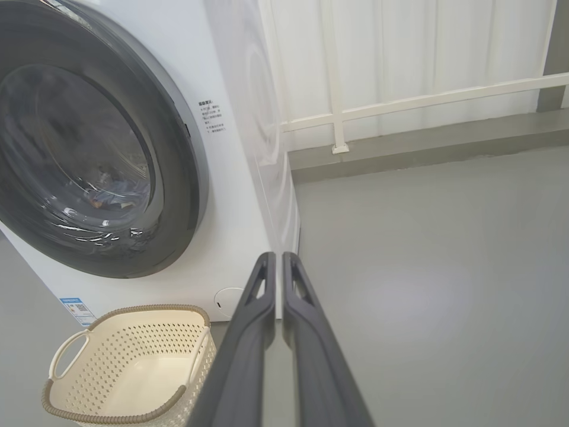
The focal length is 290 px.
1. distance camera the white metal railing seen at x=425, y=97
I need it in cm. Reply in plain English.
Roughly 124.3 centimetres.
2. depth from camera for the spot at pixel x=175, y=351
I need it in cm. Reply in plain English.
The depth is 63.6 centimetres.
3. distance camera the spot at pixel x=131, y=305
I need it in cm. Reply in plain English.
I'd say 67.0 centimetres.
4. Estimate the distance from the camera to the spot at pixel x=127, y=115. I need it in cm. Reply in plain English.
Roughly 41.4 centimetres.
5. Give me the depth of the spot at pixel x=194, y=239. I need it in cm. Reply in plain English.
Around 55.0 centimetres.
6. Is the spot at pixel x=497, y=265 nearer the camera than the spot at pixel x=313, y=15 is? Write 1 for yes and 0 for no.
1
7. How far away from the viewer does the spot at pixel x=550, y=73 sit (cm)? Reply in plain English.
Close to 118.6 centimetres.
